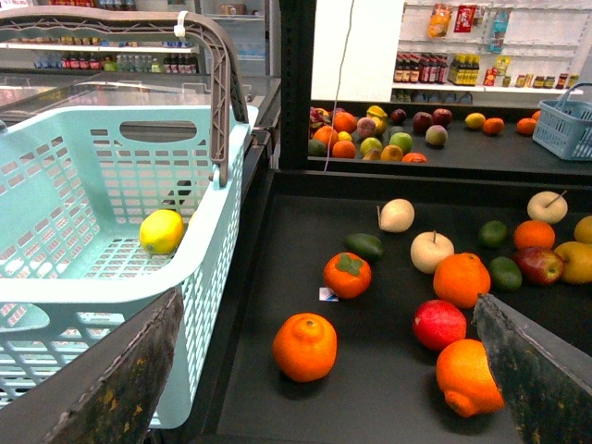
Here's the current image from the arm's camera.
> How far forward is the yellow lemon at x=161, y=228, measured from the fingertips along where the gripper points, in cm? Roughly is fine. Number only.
35
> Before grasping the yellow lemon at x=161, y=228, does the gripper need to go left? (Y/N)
Y
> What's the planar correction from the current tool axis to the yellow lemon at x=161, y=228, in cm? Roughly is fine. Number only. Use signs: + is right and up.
-19, -18
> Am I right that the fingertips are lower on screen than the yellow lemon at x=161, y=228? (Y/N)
Y
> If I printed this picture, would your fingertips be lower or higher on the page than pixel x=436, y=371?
higher
